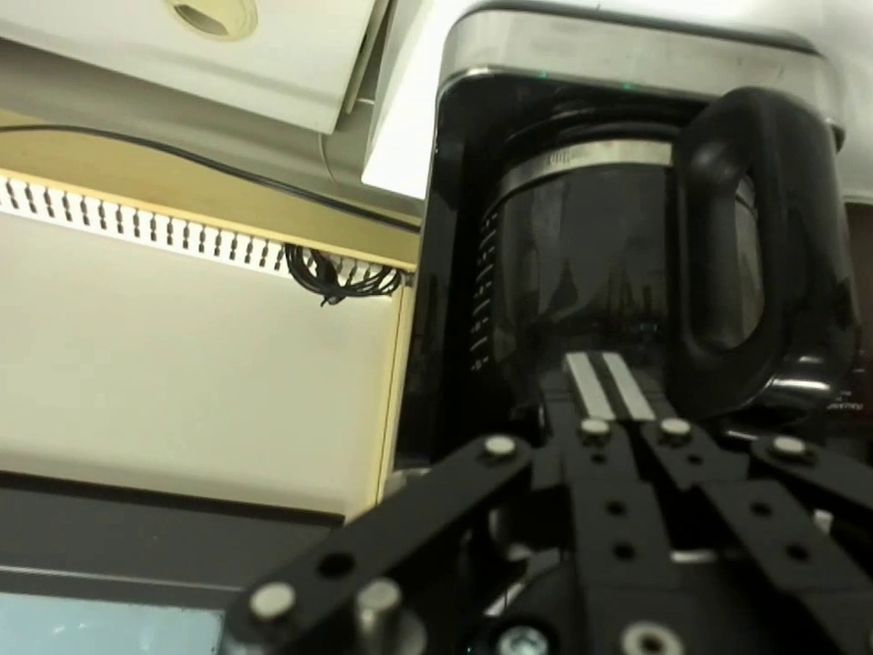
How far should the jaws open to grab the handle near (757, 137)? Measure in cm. Probably around 6.8 centimeters.
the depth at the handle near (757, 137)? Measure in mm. I'd estimate 264 millimeters.
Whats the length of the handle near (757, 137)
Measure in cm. It measures roughly 13.2 centimeters.
